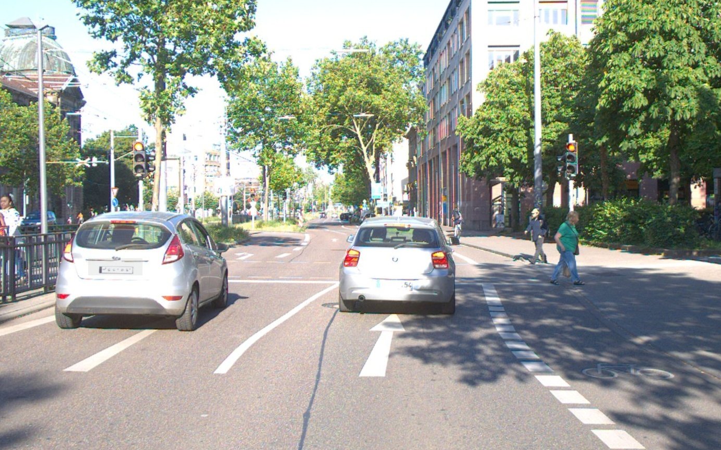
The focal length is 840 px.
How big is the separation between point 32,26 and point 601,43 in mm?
20129

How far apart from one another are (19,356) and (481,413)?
199 inches

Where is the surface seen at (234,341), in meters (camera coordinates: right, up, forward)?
(-1.51, -1.34, 10.24)

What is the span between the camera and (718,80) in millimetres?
28725

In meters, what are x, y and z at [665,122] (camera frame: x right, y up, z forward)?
(10.14, 3.24, 27.56)

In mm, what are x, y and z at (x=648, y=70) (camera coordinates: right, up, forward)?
(9621, 4918, 27700)

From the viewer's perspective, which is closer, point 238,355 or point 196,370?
point 196,370

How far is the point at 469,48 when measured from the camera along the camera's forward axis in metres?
67.2

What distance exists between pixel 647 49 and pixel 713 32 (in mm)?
4134

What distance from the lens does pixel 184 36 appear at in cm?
2651

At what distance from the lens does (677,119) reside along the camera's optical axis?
26.6 meters

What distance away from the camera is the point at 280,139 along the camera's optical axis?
71750 mm

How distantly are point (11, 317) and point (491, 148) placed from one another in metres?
34.5

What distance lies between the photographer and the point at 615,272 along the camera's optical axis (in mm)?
20819

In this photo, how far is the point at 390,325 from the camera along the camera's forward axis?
1152cm

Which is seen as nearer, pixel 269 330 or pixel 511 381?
pixel 511 381

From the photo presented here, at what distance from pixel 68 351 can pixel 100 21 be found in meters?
18.5

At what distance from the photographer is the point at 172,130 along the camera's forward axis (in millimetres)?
28001

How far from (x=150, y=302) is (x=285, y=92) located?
57659 millimetres

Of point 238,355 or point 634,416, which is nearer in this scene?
point 634,416

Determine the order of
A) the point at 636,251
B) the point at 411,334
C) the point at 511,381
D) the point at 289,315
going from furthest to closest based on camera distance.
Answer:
the point at 636,251 > the point at 289,315 > the point at 411,334 > the point at 511,381

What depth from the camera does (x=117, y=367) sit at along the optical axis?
839 centimetres

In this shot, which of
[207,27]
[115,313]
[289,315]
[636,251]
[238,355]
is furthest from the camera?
[636,251]
